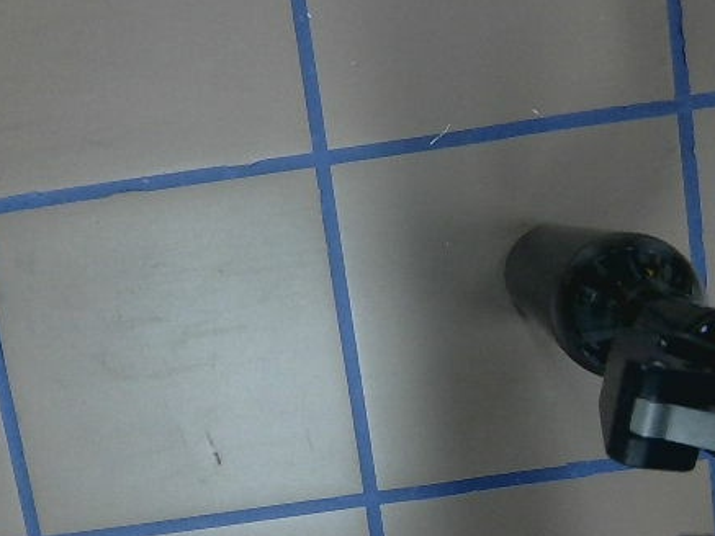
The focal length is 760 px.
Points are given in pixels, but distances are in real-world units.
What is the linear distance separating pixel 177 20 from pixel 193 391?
0.816ft

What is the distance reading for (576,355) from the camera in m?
0.353

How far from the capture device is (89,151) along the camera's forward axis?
1.680ft

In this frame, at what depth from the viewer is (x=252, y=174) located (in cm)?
50.9

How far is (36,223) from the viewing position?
1.702 ft

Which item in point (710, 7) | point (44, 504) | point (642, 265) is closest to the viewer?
point (642, 265)

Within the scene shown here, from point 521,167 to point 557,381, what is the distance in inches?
5.85

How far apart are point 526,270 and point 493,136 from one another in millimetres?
108

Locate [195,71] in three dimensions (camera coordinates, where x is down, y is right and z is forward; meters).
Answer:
(-0.130, -0.106, 0.503)

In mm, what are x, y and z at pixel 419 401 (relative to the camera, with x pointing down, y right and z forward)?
(92, 43, 521)

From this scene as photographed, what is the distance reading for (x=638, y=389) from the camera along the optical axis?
0.195 metres

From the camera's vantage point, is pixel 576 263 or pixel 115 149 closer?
pixel 576 263

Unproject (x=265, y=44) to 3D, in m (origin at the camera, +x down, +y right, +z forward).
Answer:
(-0.146, -0.060, 0.500)

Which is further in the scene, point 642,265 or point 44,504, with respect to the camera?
point 44,504

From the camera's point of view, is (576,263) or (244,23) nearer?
(576,263)

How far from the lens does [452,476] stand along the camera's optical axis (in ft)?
1.724

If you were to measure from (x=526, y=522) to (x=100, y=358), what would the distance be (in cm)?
31.8

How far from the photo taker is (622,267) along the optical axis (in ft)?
1.117

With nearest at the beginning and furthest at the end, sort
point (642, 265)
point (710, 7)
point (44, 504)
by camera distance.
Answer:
1. point (642, 265)
2. point (710, 7)
3. point (44, 504)

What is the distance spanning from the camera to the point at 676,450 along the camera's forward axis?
0.644 feet

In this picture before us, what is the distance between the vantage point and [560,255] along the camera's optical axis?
38.4 centimetres

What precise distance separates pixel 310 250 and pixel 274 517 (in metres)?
0.191

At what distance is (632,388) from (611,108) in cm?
34.0
